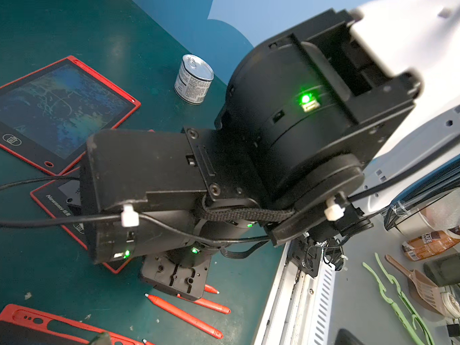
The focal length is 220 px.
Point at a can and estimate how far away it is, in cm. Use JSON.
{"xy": [195, 76], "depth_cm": 46.7}
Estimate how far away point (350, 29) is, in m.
0.110
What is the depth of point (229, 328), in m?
0.315
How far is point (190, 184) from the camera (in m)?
0.114
